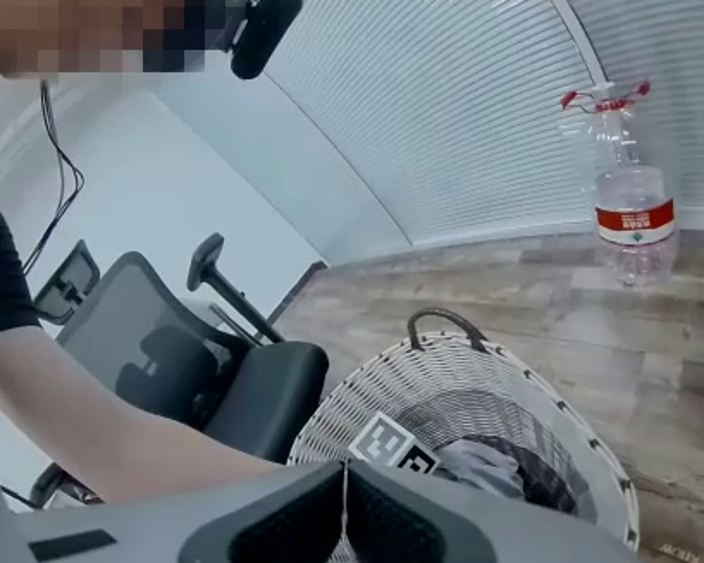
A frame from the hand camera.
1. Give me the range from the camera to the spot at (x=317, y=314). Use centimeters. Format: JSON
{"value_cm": 190.6}
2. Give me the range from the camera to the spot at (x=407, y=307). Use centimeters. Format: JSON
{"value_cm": 121.4}
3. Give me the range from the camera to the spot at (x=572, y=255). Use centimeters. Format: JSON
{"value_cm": 77.4}
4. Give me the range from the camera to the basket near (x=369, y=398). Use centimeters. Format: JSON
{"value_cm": 43.7}
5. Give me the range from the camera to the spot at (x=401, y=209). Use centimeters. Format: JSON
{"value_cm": 141.8}
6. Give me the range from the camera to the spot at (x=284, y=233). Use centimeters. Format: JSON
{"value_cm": 249.8}
